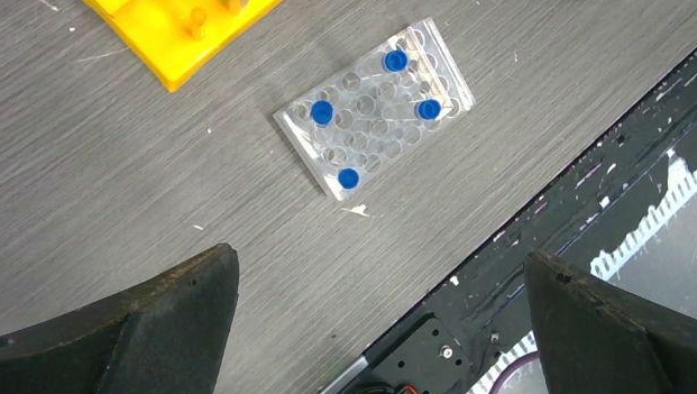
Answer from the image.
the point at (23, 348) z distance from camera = 75 mm
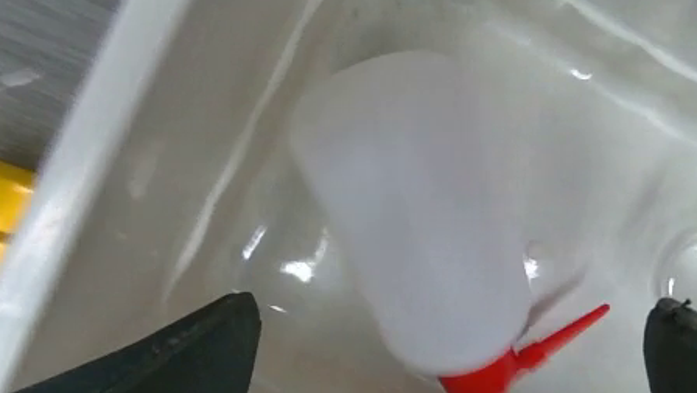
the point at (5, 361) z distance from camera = 152 mm
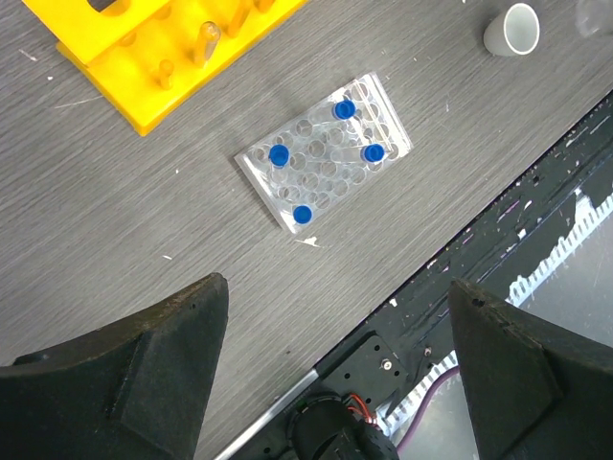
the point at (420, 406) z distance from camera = 418 mm
